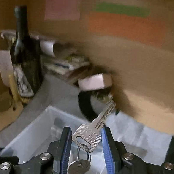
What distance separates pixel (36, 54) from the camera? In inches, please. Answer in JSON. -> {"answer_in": 11.6}
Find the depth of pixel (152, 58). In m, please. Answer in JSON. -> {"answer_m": 0.305}
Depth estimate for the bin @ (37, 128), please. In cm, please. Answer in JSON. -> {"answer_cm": 25.0}
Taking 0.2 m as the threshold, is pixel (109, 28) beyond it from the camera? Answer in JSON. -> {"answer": true}
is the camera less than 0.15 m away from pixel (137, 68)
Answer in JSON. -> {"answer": false}
